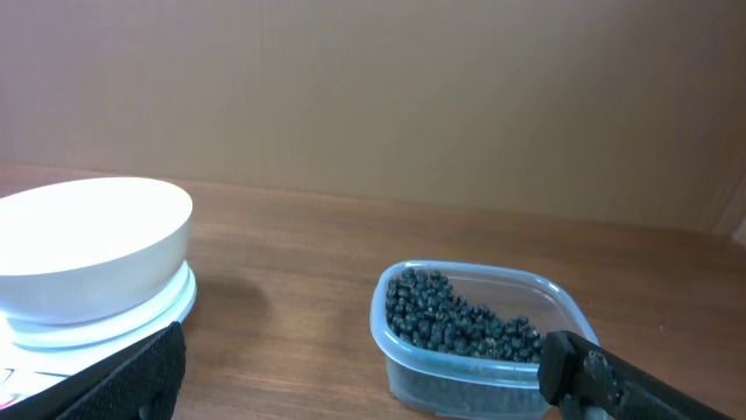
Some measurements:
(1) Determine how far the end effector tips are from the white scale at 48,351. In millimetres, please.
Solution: 311
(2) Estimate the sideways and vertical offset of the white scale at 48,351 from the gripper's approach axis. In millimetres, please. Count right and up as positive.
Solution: (-240, -142)
